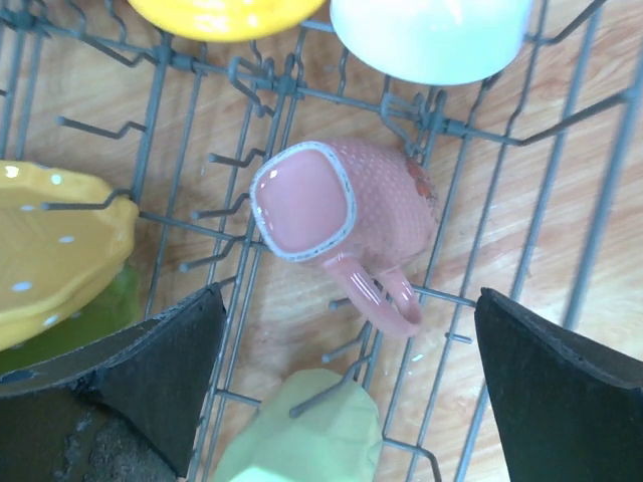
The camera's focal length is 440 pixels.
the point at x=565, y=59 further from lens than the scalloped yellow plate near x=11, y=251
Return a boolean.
True

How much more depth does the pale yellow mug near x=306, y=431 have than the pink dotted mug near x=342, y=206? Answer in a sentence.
With the pink dotted mug near x=342, y=206 set to zero depth, the pale yellow mug near x=306, y=431 sits at 3.1cm.

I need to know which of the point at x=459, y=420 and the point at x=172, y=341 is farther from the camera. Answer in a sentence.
As for the point at x=459, y=420 and the point at x=172, y=341, the farther away is the point at x=459, y=420.

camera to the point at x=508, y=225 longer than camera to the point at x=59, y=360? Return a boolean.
True

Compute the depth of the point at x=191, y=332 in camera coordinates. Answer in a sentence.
Relative to the camera, the point at x=191, y=332 sits at a depth of 12.1cm.

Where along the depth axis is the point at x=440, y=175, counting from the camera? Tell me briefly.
The camera is separated from the point at x=440, y=175 by 31.8cm.

